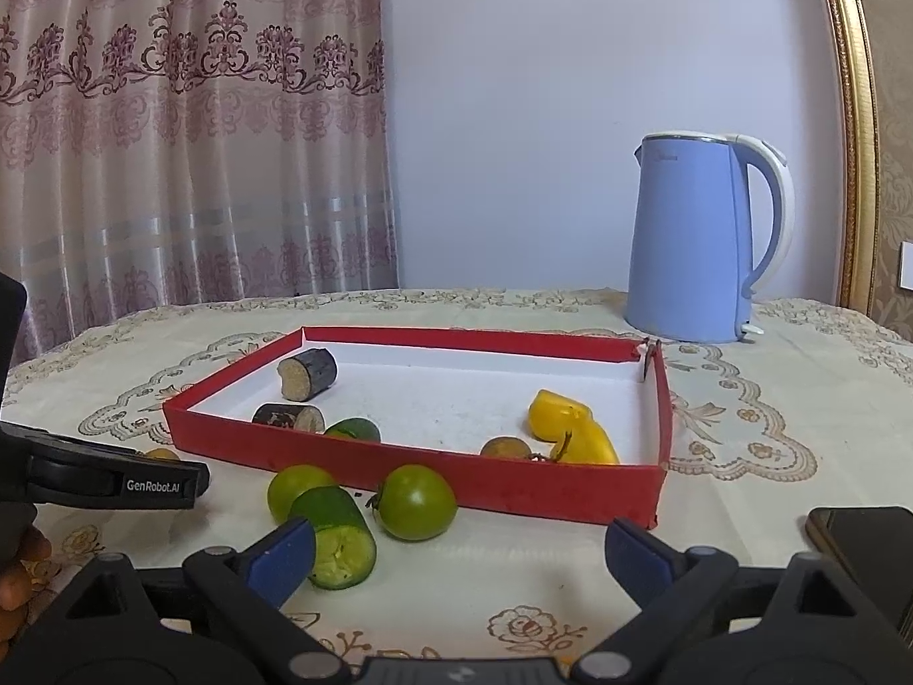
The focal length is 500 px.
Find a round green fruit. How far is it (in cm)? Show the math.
Position in the image: (414, 501)
Endpoints: (387, 477), (442, 532)
Size in the image = sqrt((442 - 387)^2 + (532 - 477)^2) = 78 px
Actual size: about 3.5 cm
Depth = focal length * actual size / size in the image = 500 * 3.5 / 78 = 22.4 cm
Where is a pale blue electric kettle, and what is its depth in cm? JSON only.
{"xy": [691, 256], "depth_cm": 46.4}
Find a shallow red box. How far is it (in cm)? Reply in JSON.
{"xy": [440, 393], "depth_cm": 37.1}
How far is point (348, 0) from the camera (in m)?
1.095
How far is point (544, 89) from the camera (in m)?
1.032
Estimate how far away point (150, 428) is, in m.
0.335
